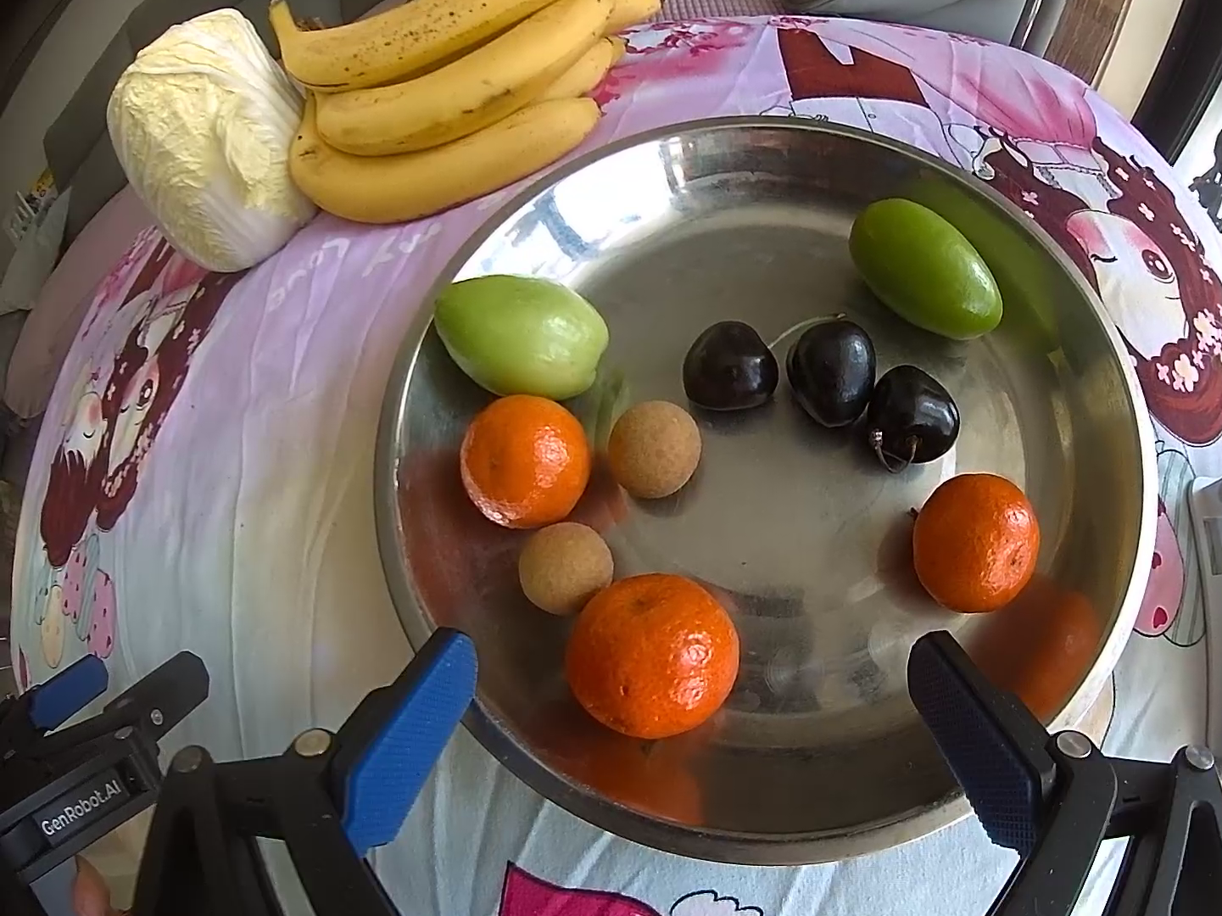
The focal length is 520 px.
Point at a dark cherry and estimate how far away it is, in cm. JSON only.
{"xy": [728, 365], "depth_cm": 15.0}
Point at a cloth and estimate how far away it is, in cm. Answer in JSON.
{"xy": [252, 583], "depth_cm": 15.4}
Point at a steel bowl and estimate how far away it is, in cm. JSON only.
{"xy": [689, 227], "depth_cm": 18.7}
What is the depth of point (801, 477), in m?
0.155
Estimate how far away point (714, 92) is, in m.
0.227
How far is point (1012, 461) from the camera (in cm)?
14.8
